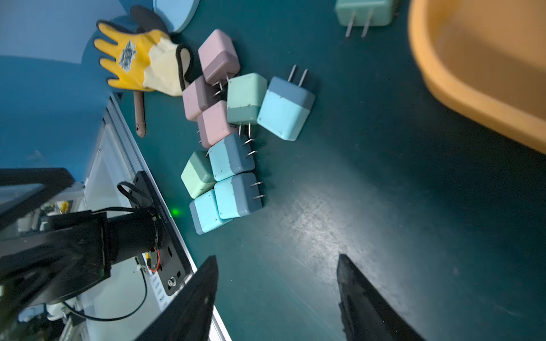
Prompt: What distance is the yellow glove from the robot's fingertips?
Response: About 31.8cm.

